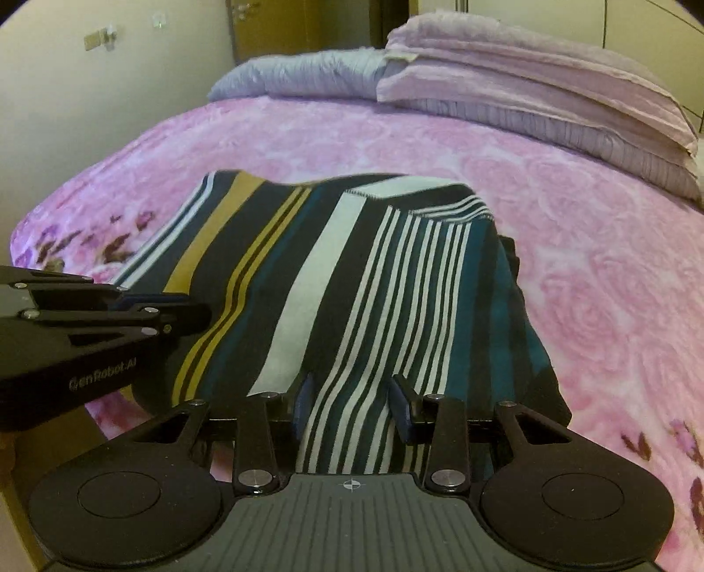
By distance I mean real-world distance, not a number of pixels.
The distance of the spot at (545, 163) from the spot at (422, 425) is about 21.7 inches.
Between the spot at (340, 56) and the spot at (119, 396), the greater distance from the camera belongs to the spot at (340, 56).
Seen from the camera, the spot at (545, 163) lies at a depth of 18.2 inches.
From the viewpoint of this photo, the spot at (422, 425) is 3.7 inches away.
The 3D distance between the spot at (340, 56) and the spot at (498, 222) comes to 24.0 inches.
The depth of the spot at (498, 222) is 13.2 inches.
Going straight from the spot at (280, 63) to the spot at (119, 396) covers 32.4 inches.
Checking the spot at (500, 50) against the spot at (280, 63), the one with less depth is the spot at (500, 50).
